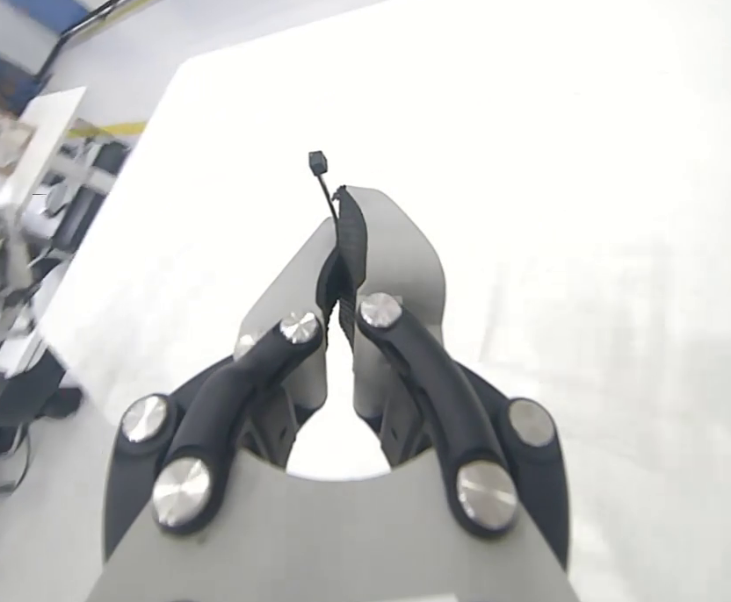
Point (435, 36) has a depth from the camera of 36cm.
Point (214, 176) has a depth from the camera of 53cm.
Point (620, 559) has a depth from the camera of 23cm.
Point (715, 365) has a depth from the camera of 21cm.
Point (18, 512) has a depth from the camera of 193cm.
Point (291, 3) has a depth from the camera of 175cm.
